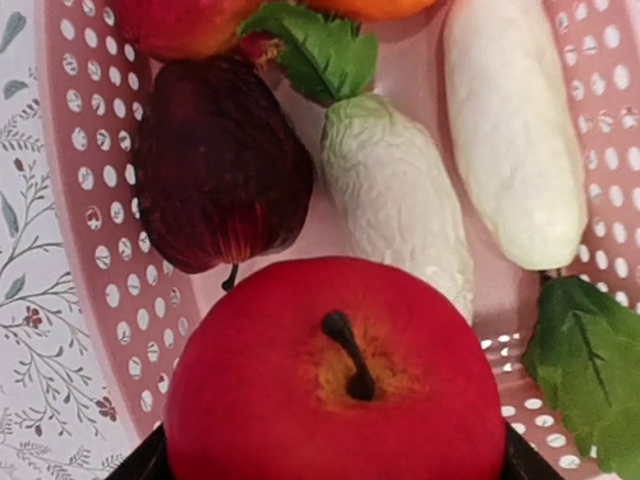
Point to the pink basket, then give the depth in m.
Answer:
(81, 68), 0.143 m

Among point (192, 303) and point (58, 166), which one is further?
point (192, 303)

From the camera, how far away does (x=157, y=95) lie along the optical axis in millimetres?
148

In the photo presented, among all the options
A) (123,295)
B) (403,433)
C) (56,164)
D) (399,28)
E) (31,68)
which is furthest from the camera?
(31,68)

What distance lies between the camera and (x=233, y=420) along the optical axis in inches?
2.56

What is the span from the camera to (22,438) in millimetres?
259

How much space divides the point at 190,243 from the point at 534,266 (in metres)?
0.133

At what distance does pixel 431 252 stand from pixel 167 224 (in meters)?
0.098

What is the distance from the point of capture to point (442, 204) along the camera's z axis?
0.530 feet

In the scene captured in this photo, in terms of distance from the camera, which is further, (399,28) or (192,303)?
(192,303)

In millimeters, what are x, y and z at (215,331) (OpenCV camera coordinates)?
(-19, 17, 76)

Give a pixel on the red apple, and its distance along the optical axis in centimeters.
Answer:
(336, 406), 6.7 centimeters

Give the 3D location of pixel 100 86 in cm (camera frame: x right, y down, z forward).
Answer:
(-9.1, -6.2, 15.6)

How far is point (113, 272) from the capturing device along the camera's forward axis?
15.3 centimetres

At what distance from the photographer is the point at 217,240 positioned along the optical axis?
0.485 ft

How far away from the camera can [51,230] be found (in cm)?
22.5

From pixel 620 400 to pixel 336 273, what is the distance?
137 millimetres

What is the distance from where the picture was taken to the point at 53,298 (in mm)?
233

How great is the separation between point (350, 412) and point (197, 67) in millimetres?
133
